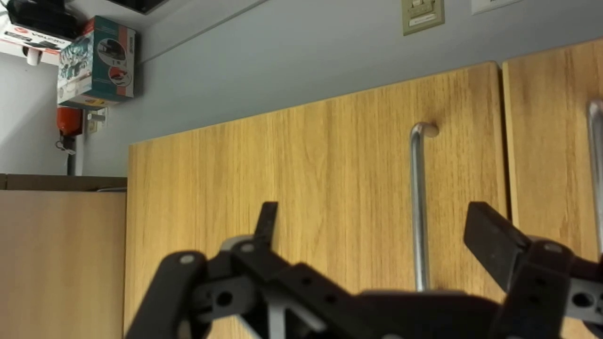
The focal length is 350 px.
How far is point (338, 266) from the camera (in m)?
0.265
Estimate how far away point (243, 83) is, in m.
0.897
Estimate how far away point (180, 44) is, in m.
1.092
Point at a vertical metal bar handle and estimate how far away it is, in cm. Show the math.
Position in the image: (424, 130)
Opposite edges: (415, 281), (424, 122)
Span in pixels = √((424 − 415)² + (281 − 122)²) = 159 px
Physical span ≈ 9.2 cm
Distance = focal length × physical span ÷ span in pixels = 350 × 9.2 ÷ 159 = 20.3 cm
